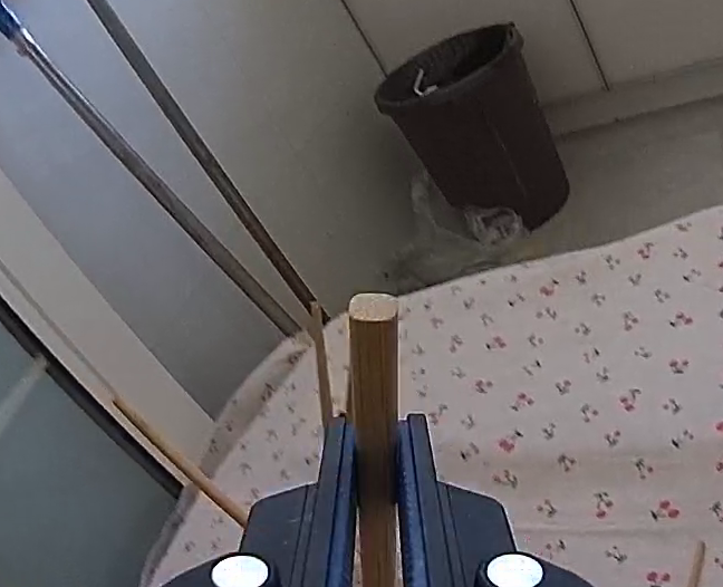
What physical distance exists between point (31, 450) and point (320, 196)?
2.208 feet

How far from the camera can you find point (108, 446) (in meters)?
0.596

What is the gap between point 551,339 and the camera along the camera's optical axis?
522 mm

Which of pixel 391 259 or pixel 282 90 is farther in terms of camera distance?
pixel 391 259

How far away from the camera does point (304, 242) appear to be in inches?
40.97

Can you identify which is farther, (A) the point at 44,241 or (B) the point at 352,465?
(A) the point at 44,241

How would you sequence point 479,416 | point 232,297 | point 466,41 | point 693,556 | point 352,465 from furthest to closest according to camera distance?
point 466,41 > point 232,297 > point 479,416 > point 693,556 > point 352,465

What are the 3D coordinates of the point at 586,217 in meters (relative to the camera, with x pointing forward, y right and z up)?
(1.079, 0.367, 0.124)

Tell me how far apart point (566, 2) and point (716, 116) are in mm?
338

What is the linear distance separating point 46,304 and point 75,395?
87mm

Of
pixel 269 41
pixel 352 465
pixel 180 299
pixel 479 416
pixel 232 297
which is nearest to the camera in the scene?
pixel 352 465

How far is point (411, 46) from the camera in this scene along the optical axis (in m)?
1.254

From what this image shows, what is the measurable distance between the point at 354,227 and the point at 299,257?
0.534ft

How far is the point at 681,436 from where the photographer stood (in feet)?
1.279

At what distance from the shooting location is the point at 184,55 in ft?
2.929

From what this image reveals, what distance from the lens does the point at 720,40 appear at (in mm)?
1022

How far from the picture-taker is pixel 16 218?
541 mm

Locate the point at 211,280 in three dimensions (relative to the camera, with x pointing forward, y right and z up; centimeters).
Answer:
(86.6, -19.2, 1.6)

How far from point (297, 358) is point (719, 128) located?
83.9cm

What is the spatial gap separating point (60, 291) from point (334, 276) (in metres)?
0.568

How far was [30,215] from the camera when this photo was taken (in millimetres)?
553

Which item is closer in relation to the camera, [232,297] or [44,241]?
[44,241]

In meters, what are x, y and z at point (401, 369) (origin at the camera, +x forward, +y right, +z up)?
(0.593, 0.034, -0.066)
